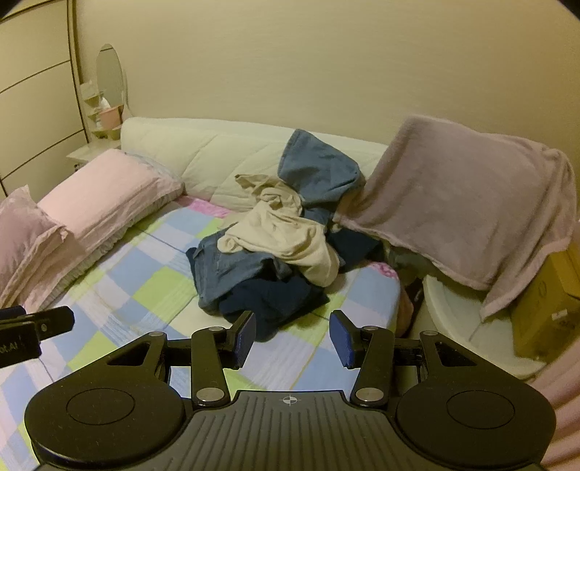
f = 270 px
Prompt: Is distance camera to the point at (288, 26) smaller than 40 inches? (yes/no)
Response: yes

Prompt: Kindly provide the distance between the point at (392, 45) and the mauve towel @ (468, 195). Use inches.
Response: Roughly 19.2 inches in a straight line.

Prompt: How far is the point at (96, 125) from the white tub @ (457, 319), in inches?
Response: Looks like 85.6 inches.

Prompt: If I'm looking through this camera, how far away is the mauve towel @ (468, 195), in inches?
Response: Depth: 19.2 inches.

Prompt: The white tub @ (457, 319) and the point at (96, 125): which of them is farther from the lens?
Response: The point at (96, 125), it's more distant.

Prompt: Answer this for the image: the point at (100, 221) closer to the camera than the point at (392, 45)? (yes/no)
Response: no

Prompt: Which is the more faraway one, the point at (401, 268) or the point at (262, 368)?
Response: The point at (401, 268) sits farther back.

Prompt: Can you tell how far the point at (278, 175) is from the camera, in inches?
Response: Looks like 29.7 inches.

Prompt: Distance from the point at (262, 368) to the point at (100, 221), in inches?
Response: The distance is about 26.4 inches.

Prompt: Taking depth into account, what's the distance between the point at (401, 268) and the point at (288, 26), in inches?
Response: I'd say 33.2 inches.

